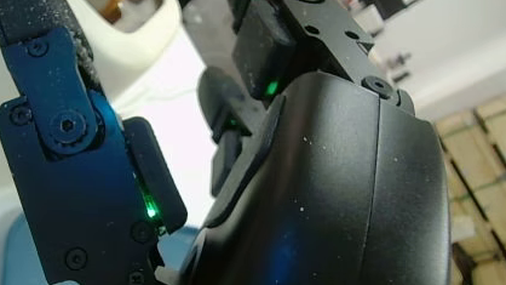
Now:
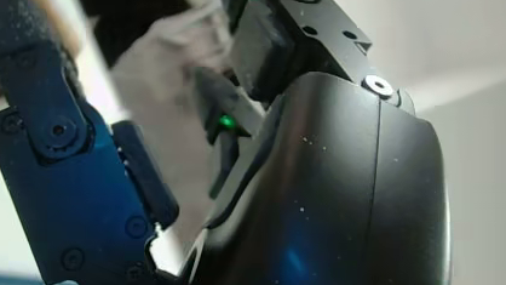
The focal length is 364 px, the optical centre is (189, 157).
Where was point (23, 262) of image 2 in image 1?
hidden
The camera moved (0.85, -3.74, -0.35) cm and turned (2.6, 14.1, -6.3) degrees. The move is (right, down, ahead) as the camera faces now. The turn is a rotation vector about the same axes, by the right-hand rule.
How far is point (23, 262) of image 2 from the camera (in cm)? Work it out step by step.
Match in image 1: hidden, so can't triangulate
Estimated depth ~ 32.5 cm
